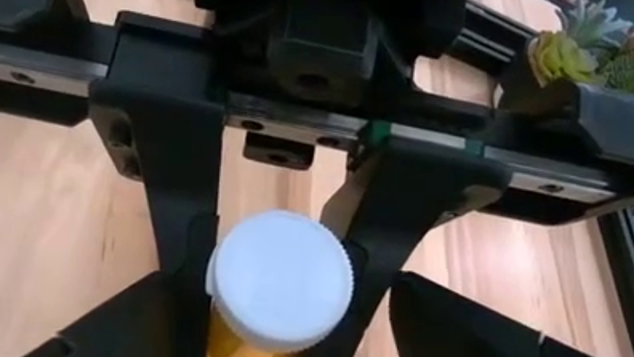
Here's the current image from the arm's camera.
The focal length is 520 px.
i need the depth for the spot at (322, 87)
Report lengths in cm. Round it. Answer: 12 centimetres.
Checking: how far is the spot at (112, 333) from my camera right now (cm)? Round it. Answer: 7 centimetres.
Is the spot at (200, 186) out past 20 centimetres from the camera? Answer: No.
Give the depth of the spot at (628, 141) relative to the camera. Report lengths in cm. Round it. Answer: 12 centimetres.
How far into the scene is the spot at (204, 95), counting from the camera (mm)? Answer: 105 millimetres.
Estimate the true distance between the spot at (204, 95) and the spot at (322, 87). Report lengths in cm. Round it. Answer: 3 centimetres.
